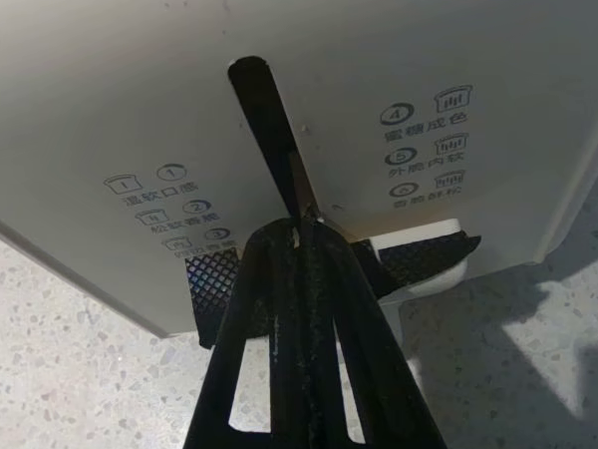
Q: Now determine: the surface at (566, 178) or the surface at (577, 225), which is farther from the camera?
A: surface at (577, 225)
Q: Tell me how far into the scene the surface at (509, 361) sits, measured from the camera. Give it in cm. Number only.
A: 21.3
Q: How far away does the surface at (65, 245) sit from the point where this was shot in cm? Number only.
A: 12.3
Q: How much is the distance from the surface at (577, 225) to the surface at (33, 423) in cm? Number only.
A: 20.5
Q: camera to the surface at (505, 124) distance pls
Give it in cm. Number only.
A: 11.0
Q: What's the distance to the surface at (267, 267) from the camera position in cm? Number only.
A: 11.6
